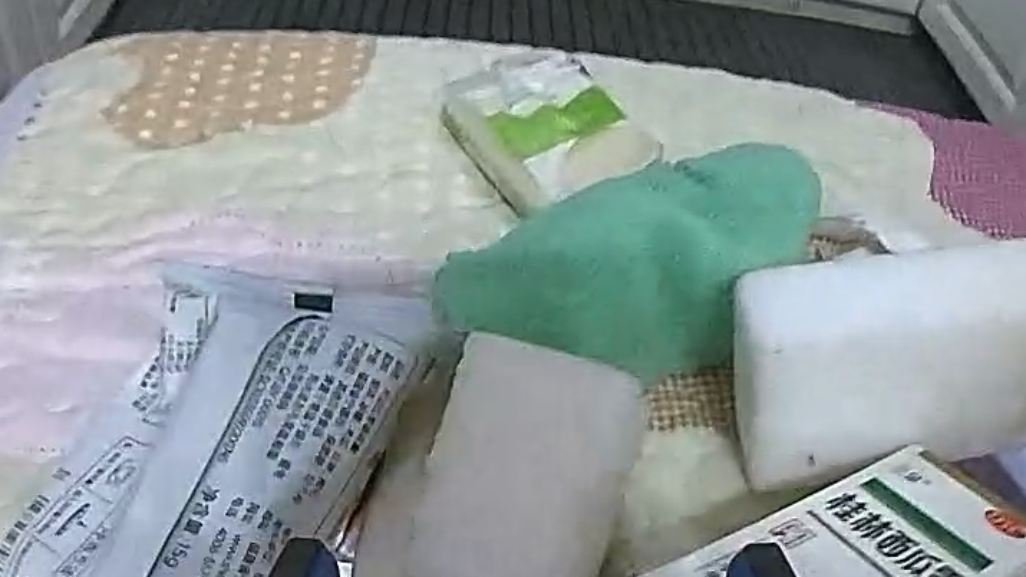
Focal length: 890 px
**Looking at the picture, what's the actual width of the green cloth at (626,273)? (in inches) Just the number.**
2.2

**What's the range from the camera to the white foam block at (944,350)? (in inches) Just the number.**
7.7

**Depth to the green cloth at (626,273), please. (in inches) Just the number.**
8.8

